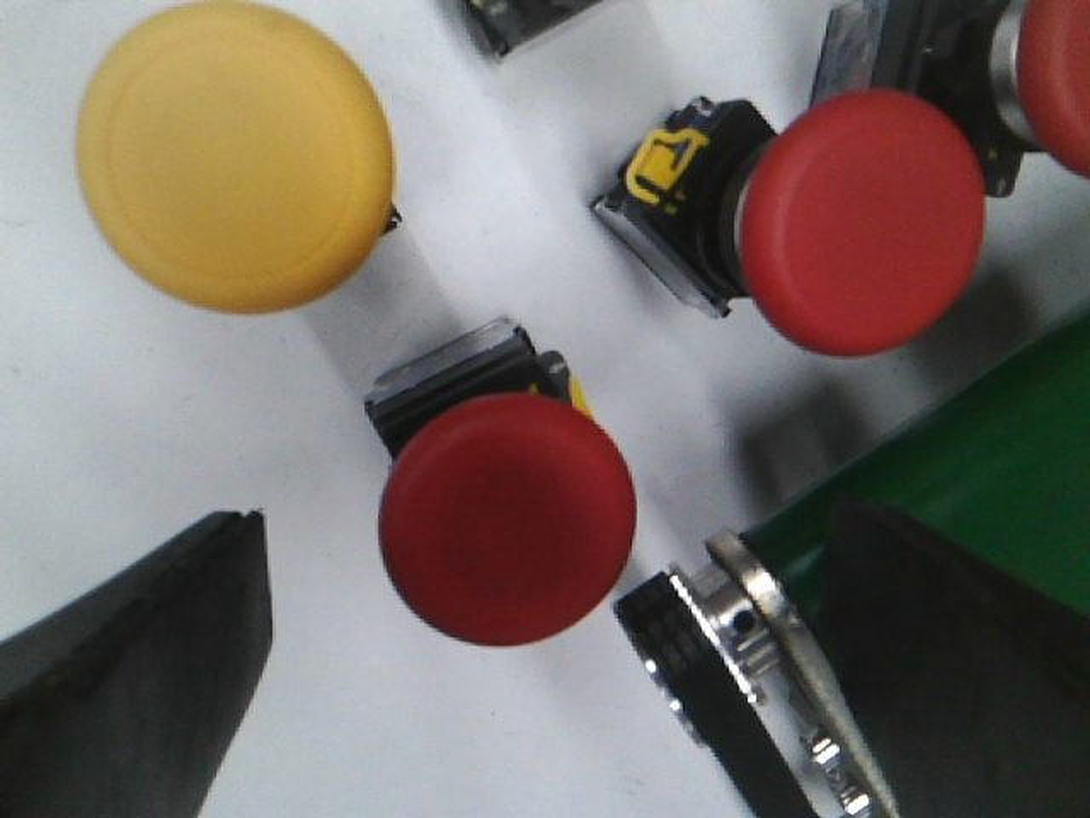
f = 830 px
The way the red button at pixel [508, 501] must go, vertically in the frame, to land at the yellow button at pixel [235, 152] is up.
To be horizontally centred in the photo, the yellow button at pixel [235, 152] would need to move right.
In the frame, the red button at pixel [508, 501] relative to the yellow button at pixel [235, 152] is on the right.
